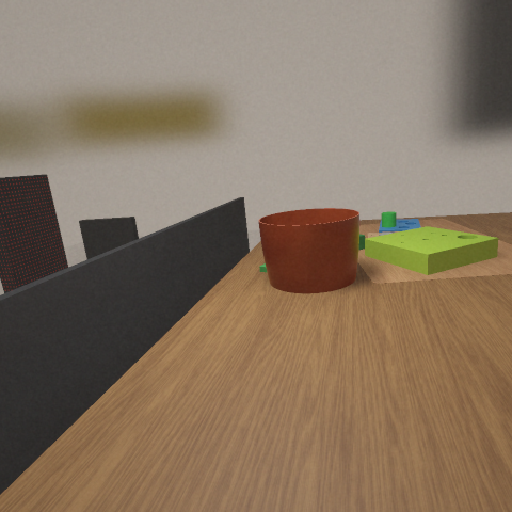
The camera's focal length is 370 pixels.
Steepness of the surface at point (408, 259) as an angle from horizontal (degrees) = 90
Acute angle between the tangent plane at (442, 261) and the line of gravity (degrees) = 0
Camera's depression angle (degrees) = 14
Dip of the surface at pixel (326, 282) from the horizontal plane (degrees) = 82
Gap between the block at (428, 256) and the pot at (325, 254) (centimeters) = 9.3
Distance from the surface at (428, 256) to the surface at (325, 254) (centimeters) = 21.9
